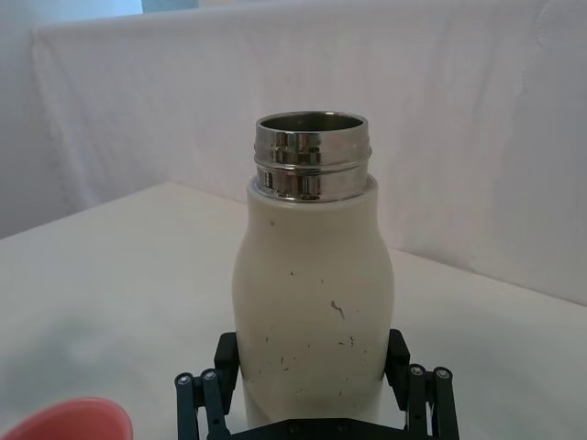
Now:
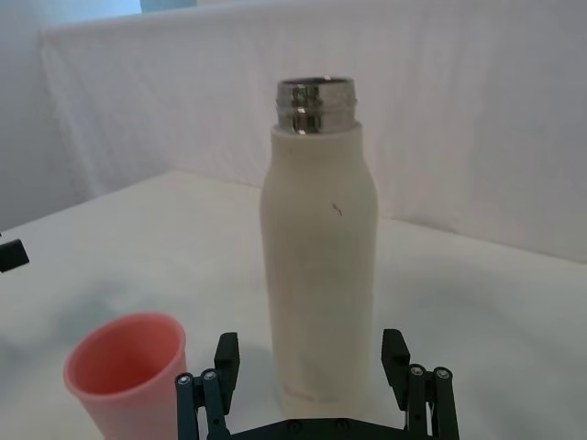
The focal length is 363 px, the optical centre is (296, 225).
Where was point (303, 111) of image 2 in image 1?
[291, 169]
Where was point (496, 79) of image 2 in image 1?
[531, 103]
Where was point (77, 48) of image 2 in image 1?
[69, 49]
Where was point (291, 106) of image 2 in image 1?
[274, 161]
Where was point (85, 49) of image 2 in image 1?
[77, 51]
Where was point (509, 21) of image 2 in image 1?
[551, 36]
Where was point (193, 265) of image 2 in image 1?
[173, 300]
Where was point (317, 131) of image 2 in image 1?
[313, 197]
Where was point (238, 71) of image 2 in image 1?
[236, 80]
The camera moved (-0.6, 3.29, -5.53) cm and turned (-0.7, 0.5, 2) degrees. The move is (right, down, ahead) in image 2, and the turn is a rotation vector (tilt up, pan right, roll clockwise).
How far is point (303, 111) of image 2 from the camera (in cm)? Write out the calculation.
In image 1: (291, 169)
Lens distortion: small
Corrected for the turn = (291, 169) rotated by (0.7, -0.5, -2) degrees = (286, 165)
Shift in y = 165 - 111 = 54 px
Pixels from centre = 165 - 225 = -60 px
Depth = (focal length · move down - pixels from centre · move ahead) / shift = (363 · 3.29 - (-60) · (-5.53)) / 54 = (1194.27 - 331.8) / 54 = 862.47 / 54 = 16.0 cm
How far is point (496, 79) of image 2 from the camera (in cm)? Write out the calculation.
In image 1: (531, 103)
Lens distortion: small
Corrected for the turn = (531, 103) rotated by (0.7, -0.5, -2) degrees = (523, 91)
Shift in x = 523 - 496 = 27 px
Pixels from centre = 523 - 296 = 227 px
Depth = (focal length · move right - pixels from centre · move ahead) / shift = (363 · (-0.6) - 227 · (-5.53)) / 27 = (-217.8 - (-1255.31)) / 27 = 1037.51 / 27 = 38.4 cm
